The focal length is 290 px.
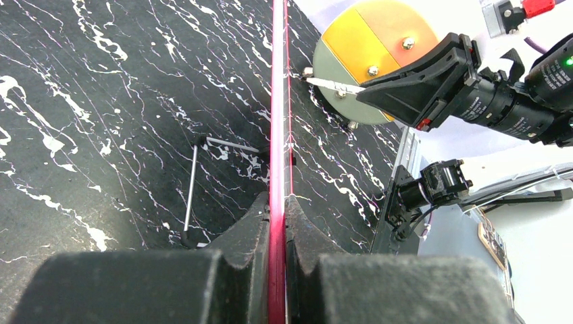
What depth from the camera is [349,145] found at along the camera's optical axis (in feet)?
2.114

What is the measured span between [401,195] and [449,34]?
16.37 inches

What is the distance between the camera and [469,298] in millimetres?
30

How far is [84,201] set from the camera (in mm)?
294

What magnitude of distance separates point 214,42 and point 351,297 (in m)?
0.547

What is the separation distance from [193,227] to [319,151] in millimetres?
300

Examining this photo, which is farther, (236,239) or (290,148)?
(290,148)

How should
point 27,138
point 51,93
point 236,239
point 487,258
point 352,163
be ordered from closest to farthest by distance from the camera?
point 236,239
point 27,138
point 51,93
point 352,163
point 487,258

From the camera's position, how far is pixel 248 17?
0.607m

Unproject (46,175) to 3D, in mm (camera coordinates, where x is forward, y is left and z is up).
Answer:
(283, 230, -11)

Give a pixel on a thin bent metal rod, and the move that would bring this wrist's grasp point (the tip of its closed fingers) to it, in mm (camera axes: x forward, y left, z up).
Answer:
(191, 188), offset (222, 112, -13)

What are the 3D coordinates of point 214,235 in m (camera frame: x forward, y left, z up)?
(0.368, 0.084, -0.089)

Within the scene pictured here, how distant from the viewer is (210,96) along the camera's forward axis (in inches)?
17.92

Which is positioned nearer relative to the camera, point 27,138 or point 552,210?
point 27,138

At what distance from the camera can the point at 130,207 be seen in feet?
1.046

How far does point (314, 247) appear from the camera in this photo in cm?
7.9

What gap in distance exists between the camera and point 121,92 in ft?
1.203

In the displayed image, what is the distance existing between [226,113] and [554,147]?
0.574 metres
